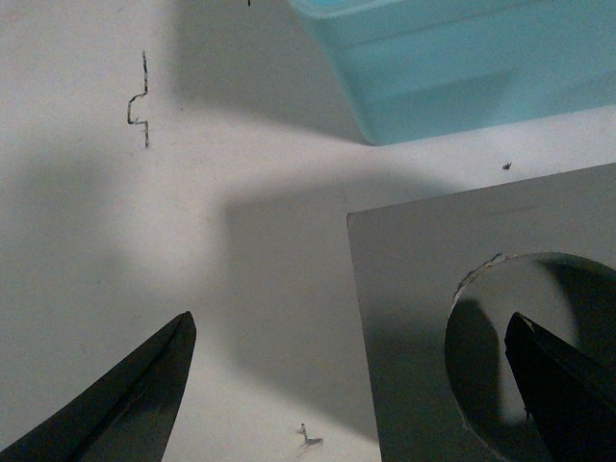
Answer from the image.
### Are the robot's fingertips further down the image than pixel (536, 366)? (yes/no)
no

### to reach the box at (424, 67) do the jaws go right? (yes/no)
yes

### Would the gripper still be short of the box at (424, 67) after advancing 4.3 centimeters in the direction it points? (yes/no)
yes

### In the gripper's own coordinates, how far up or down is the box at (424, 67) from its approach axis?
up: 5.5 centimeters

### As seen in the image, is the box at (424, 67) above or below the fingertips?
above

